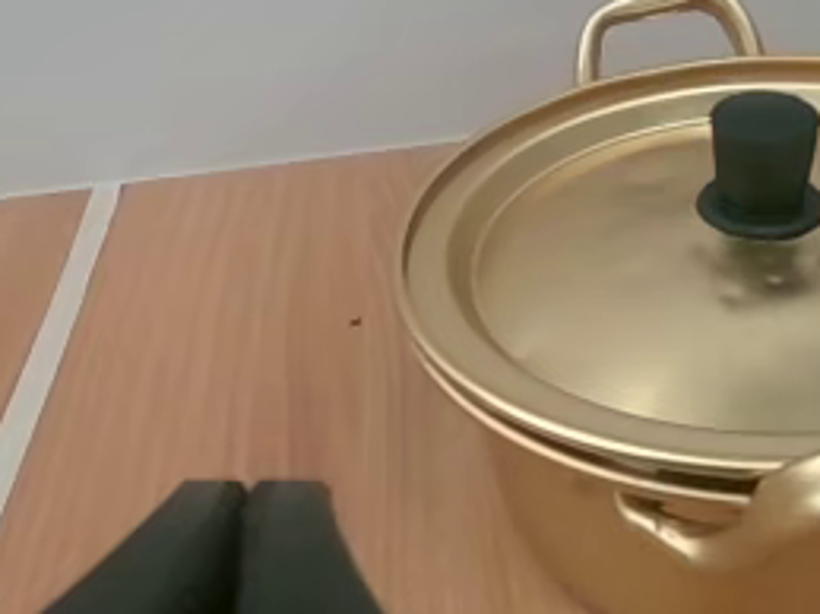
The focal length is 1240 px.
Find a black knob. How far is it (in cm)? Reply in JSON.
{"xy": [758, 194], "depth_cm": 26.4}
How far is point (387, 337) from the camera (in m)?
0.389
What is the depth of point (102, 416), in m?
0.374
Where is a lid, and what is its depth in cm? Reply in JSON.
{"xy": [729, 267], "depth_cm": 25.9}
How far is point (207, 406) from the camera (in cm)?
37.1
